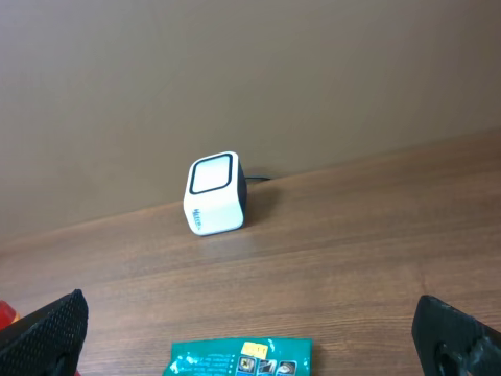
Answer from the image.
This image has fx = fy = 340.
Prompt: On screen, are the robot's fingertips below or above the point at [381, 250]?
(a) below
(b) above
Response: (a)

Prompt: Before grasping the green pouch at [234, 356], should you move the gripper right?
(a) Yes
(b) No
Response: (b)

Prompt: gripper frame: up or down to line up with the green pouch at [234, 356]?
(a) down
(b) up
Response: (a)

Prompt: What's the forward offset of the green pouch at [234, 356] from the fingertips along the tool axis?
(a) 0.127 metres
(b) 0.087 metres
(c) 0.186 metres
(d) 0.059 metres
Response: (a)

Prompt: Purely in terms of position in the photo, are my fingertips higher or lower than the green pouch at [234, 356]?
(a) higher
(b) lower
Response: (a)

